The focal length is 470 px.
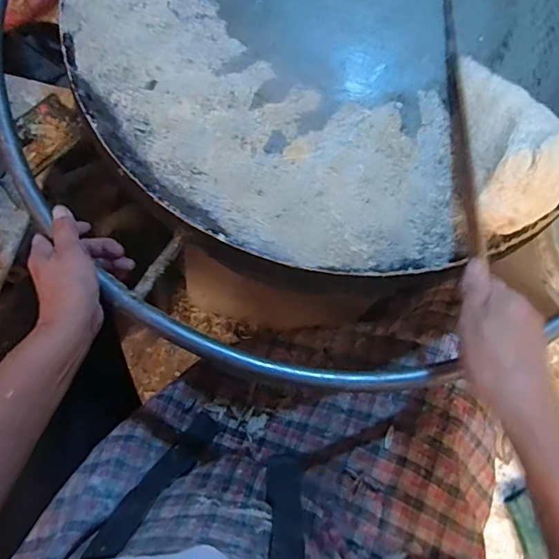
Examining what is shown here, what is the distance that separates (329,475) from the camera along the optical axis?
535 mm

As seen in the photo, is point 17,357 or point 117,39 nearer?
point 17,357

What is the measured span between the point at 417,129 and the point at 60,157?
0.501 meters

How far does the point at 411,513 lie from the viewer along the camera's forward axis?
501mm

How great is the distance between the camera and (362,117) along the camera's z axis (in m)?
0.454

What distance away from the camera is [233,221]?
444 millimetres

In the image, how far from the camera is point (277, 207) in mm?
447

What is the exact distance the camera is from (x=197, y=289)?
128.7 cm

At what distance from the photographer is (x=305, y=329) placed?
638 mm

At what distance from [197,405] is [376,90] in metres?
0.430

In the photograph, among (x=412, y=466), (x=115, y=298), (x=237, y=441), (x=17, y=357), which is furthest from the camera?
(x=237, y=441)

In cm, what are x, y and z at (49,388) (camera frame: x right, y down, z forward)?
(-18.5, 8.1, 41.1)

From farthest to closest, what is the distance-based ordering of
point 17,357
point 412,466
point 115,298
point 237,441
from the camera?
point 237,441
point 412,466
point 115,298
point 17,357

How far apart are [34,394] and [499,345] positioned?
355mm

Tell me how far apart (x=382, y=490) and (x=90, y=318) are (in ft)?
1.065

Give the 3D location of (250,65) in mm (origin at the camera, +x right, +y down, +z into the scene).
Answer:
(-30, -227, 457)

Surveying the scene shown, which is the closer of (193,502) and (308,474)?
(193,502)

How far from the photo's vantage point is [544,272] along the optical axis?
0.656 meters

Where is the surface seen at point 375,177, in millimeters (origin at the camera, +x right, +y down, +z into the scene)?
(96, -104, 448)

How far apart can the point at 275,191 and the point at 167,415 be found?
0.308 meters

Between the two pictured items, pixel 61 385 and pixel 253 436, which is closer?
pixel 61 385

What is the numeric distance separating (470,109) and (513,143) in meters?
0.061

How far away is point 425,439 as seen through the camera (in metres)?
0.506
